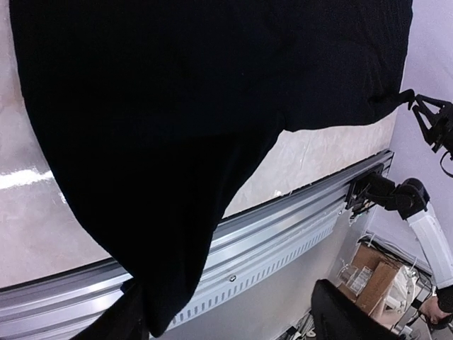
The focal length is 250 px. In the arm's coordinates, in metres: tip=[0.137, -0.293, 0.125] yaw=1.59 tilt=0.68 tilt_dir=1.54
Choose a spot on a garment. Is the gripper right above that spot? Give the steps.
Garment: at (159, 100)
Going straight down, the gripper lands at: (136, 196)
Gap right in the image ≈ 0.030 m
Gap up in the image ≈ 0.058 m
Image right, in the arm's axes = (cos(yaw), sin(yaw)) = (cos(1.59), sin(1.59)) = (-0.019, 1.000)
Image up, in the arm's axes = (-sin(yaw), cos(yaw)) = (-1.000, -0.019)
Move = gap right × image right + gap up × image up = 0.030 × (-0.019, 1.000) + 0.058 × (-1.000, -0.019) = (-0.059, 0.029) m
New position = tip + move = (0.137, -0.293) + (-0.059, 0.029) = (0.078, -0.264) m
Distance to move = √((-0.059)² + 0.029²) = 0.066 m
Lined up (within 0.02 m)? 0.066 ≥ 0.02, so no
